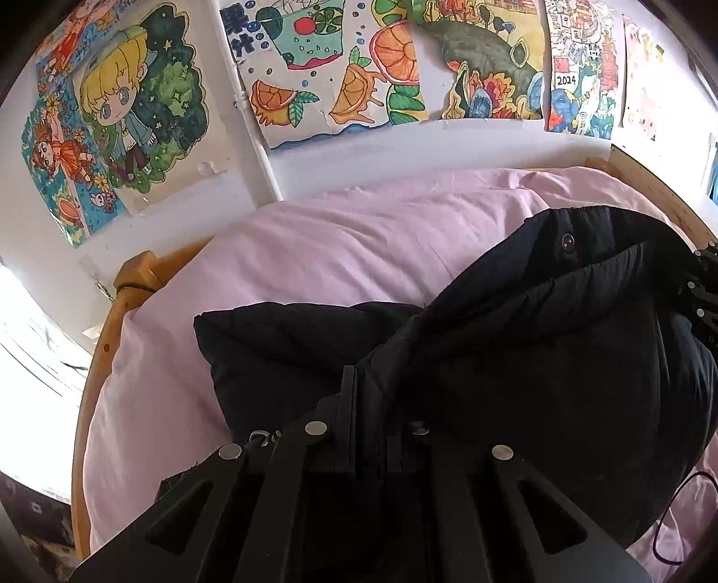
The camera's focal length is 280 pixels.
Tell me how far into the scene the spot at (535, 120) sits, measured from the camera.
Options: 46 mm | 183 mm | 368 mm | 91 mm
368 mm
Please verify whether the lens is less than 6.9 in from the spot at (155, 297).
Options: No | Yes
No
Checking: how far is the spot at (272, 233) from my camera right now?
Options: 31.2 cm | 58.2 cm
31.2 cm
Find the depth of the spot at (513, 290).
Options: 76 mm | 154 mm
154 mm
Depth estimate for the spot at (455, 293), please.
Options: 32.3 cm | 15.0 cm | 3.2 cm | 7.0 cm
15.0 cm
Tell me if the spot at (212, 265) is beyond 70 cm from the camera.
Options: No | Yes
No
